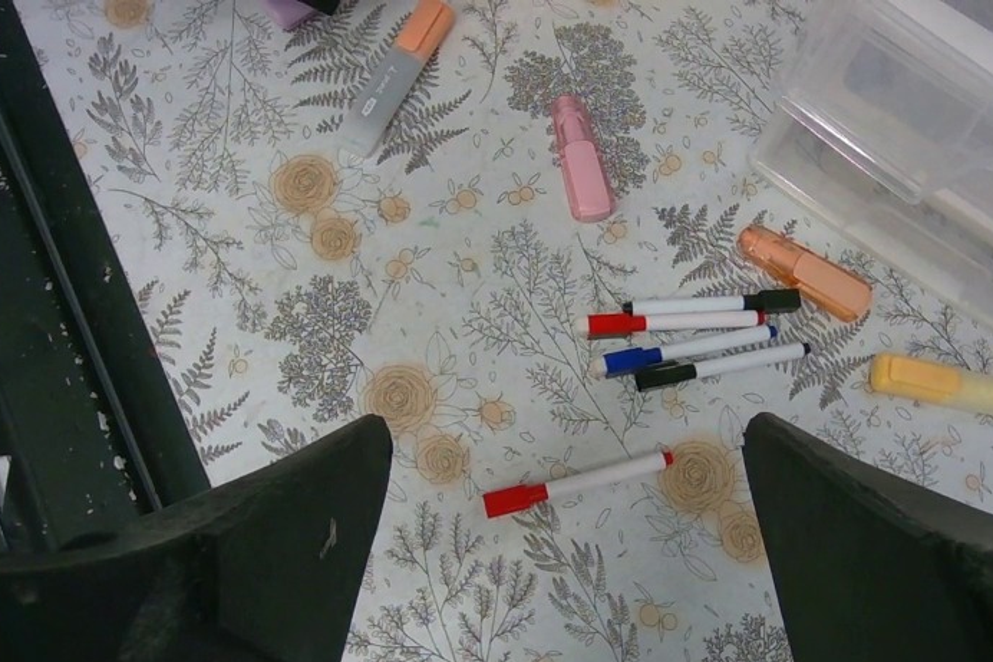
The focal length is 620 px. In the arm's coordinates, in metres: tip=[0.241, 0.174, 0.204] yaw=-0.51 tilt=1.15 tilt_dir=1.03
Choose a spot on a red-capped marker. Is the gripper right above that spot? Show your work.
Red-capped marker: at (515, 499)
Spot straight below the gripper: (551, 483)
Offset right in the image ≈ -0.018 m
Offset up in the image ≈ -0.008 m
Image right, in the arm's axes = (cos(yaw), sin(yaw)) = (cos(-0.51), sin(-0.51)) = (0.873, -0.488)
Image up, in the arm's axes = (-sin(yaw), cos(yaw)) = (0.488, 0.873)
Move = offset right * image right + offset up * image up = -0.018 * (0.873, -0.488) + (-0.008) * (0.488, 0.873) = (-0.020, 0.002) m
New position = tip + move = (0.241, 0.174) + (-0.020, 0.002) = (0.221, 0.176) m
Distance to move = sqrt((-0.020)^2 + 0.002^2) = 0.02010 m
Lined up (within 0.02 m)? 0.02010 >= 0.02, so no
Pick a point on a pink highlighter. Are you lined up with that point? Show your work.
Pink highlighter: at (587, 185)
Spot straight below the gripper: (551, 483)
Offset right in the image ≈ 0.021 m
Offset up in the image ≈ 0.174 m
Image right, in the arm's axes = (cos(yaw), sin(yaw)) = (cos(-0.51), sin(-0.51)) = (0.873, -0.488)
Image up, in the arm's axes = (-sin(yaw), cos(yaw)) = (0.488, 0.873)
Move = offset right * image right + offset up * image up = 0.021 * (0.873, -0.488) + 0.174 * (0.488, 0.873) = (0.103, 0.142) m
New position = tip + move = (0.241, 0.174) + (0.103, 0.142) = (0.344, 0.316) m
Distance to move = sqrt(0.103^2 + 0.142^2) = 0.175 m
Lined up (within 0.02 m)? 0.175 >= 0.02, so no
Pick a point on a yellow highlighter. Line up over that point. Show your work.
Yellow highlighter: at (904, 376)
Spot straight below the gripper: (551, 483)
Offset right in the image ≈ 0.201 m
Offset up in the image ≈ 0.059 m
Image right, in the arm's axes = (cos(yaw), sin(yaw)) = (cos(-0.51), sin(-0.51)) = (0.873, -0.488)
Image up, in the arm's axes = (-sin(yaw), cos(yaw)) = (0.488, 0.873)
Move = offset right * image right + offset up * image up = 0.201 * (0.873, -0.488) + 0.059 * (0.488, 0.873) = (0.204, -0.047) m
New position = tip + move = (0.241, 0.174) + (0.204, -0.047) = (0.445, 0.127) m
Distance to move = sqrt(0.204^2 + (-0.047)^2) = 0.209 m
Lined up before the move (within 0.02 m)? 0.209 >= 0.02, so no
